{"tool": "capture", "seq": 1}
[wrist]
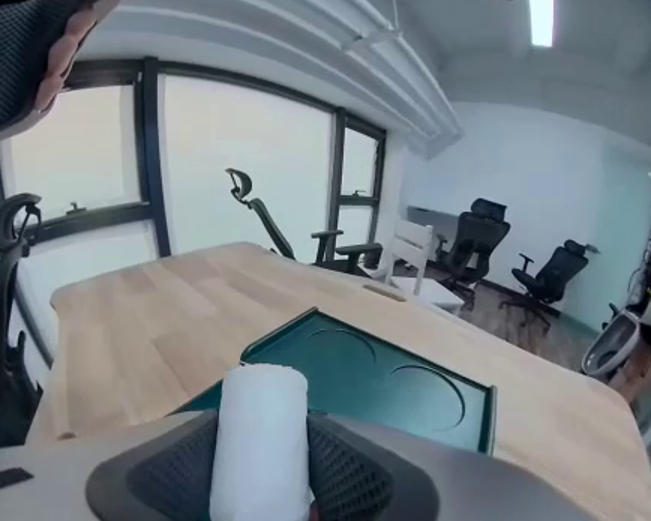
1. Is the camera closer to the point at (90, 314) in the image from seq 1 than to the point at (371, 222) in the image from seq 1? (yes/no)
yes
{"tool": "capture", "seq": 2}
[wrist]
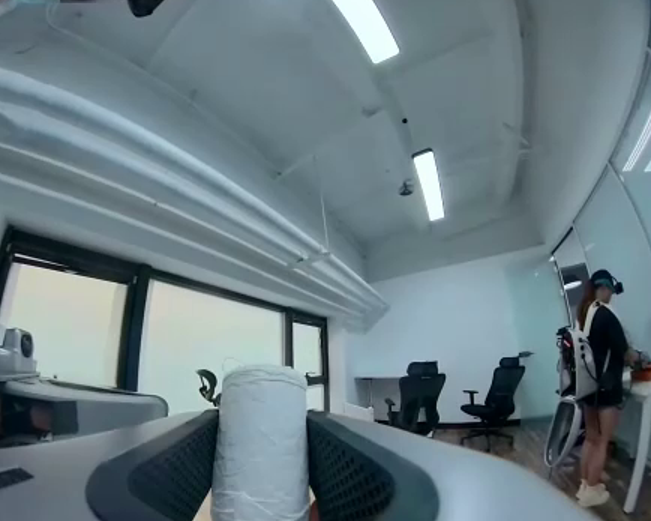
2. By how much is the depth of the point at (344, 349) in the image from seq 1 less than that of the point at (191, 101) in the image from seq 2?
49.7 inches
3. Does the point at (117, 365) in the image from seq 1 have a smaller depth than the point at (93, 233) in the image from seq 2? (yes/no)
yes
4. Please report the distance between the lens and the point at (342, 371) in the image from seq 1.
about 8.9 inches
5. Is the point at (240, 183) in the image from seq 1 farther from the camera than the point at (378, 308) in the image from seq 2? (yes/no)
no
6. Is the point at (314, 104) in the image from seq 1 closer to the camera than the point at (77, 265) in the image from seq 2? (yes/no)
no
